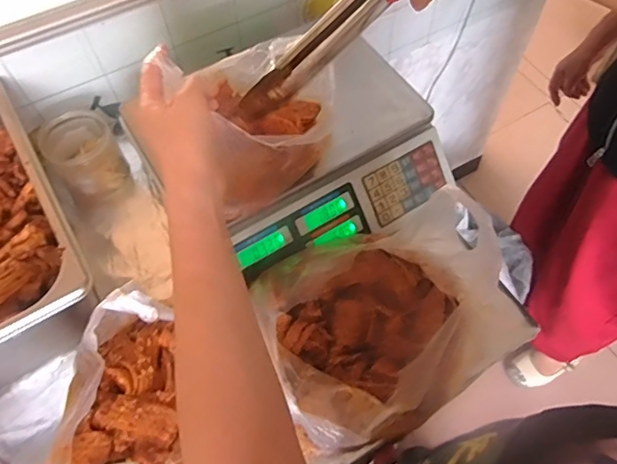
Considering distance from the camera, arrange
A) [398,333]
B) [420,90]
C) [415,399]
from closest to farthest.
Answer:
[415,399] → [398,333] → [420,90]

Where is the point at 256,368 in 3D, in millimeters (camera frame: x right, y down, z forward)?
(-33, 87, 332)

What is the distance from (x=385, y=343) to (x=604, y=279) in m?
0.574

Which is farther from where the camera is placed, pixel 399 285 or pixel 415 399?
pixel 399 285

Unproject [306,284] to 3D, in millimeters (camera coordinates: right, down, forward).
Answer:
(-2, 56, 552)

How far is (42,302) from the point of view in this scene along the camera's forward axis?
48.3 centimetres

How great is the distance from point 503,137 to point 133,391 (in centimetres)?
167.0

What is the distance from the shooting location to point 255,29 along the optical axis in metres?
0.780

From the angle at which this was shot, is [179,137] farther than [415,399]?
No

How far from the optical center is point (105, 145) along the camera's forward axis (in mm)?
676

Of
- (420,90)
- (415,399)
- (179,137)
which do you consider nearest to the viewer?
(179,137)

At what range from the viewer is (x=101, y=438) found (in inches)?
18.56

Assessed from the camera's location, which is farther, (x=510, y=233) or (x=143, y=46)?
(x=510, y=233)

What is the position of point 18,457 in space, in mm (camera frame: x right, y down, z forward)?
(-306, 237, 565)

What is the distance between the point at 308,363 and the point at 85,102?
472mm

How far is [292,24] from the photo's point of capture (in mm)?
799

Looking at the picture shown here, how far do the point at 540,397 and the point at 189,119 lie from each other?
1485mm

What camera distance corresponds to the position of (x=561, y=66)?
0.920m

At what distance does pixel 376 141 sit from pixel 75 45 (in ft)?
1.287

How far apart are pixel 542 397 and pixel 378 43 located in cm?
115.2

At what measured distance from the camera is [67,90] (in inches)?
27.13

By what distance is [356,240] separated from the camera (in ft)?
1.933

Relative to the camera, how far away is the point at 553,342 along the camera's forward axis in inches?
47.46
